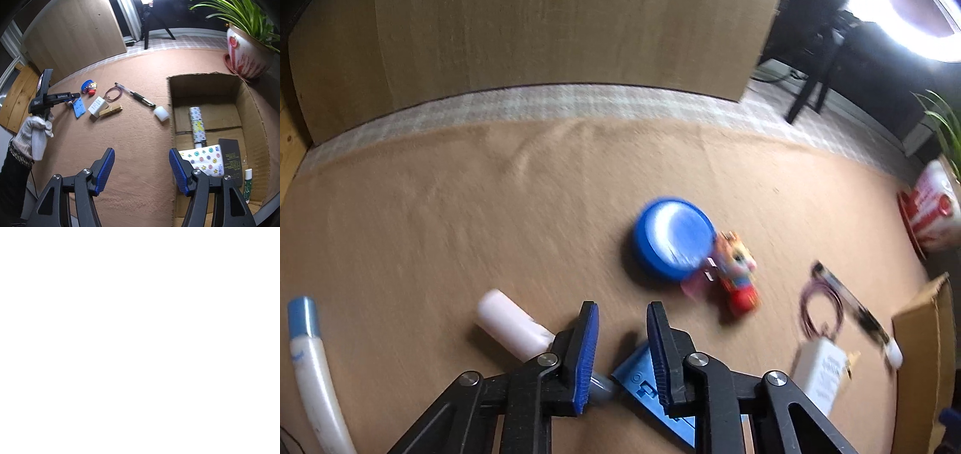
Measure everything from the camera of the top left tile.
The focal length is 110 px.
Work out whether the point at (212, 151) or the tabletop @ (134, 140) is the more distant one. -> The tabletop @ (134, 140).
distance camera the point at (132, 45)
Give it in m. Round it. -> Approx. 0.43 meters.
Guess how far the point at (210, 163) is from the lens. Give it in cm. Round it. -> Approx. 13 centimeters.
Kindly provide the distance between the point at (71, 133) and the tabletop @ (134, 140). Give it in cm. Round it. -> Approx. 20 centimeters.
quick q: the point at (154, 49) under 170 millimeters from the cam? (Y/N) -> N.
